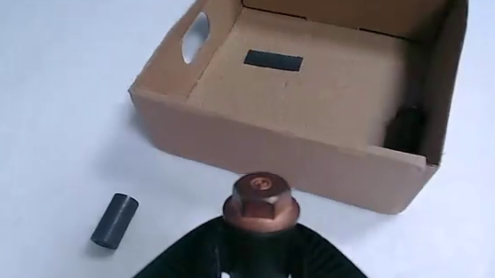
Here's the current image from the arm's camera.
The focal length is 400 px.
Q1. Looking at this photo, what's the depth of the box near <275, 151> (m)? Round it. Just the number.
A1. 0.25

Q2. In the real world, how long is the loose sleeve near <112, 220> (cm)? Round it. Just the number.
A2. 4

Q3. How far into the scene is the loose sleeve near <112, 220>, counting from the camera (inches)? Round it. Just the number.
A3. 10

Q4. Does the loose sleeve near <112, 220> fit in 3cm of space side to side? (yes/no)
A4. yes

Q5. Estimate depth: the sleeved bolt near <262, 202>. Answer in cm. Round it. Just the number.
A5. 11

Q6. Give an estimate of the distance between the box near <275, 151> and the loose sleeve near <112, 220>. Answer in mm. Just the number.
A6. 115

